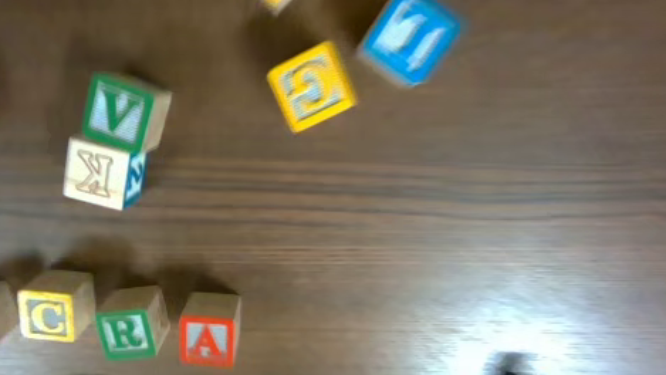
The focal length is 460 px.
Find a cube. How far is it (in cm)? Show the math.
Pixel: (311, 84)
Edge pixels: (280, 103), (343, 72)
Size in pixels = sqrt((343 - 280)^2 + (103 - 72)^2) = 70 px
Actual size ≈ 3.0 cm
Distance = focal length * actual size / size in pixels = 460 * 3.0 / 70 = 19.7 cm
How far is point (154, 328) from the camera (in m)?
0.25
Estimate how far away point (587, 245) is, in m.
0.25
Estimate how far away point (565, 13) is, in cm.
21.0
